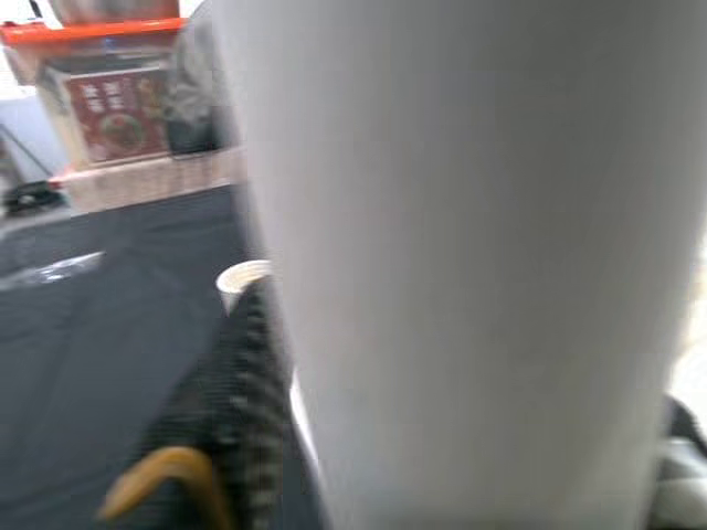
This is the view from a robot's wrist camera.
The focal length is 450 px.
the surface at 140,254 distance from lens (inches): 21
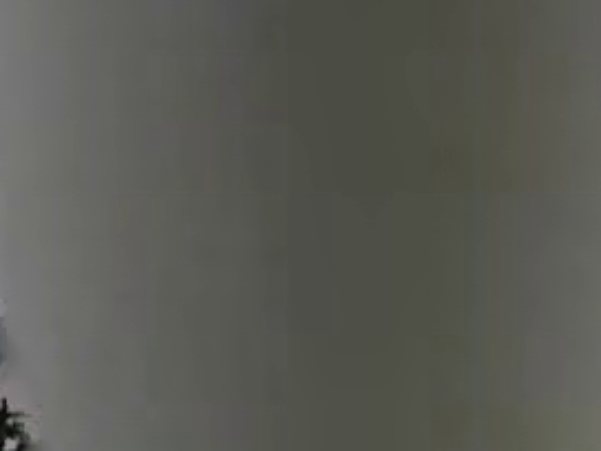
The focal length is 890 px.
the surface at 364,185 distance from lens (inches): 2
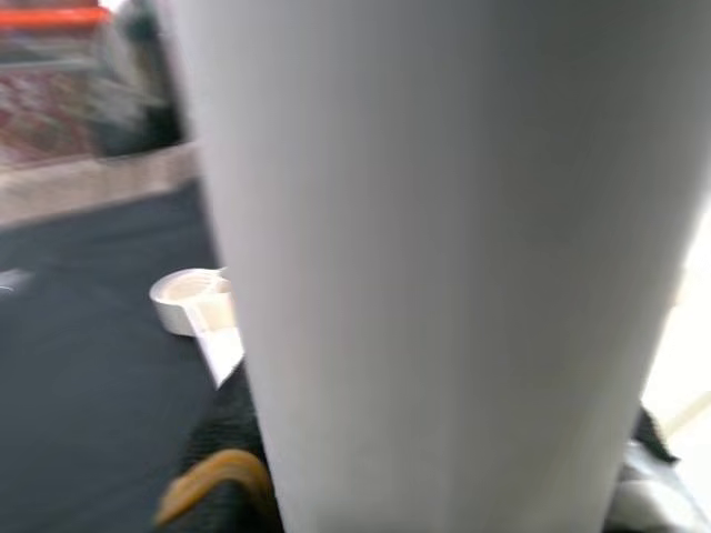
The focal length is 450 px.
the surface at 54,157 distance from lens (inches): 36
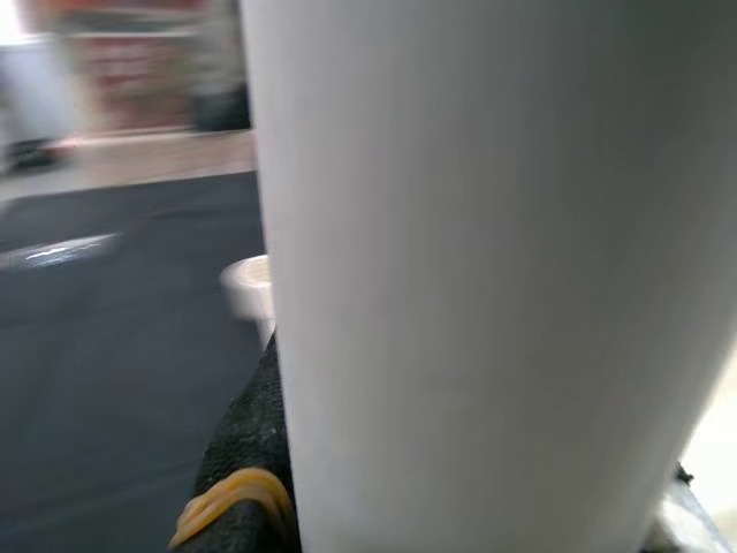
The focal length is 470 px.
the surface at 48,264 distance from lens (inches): 19
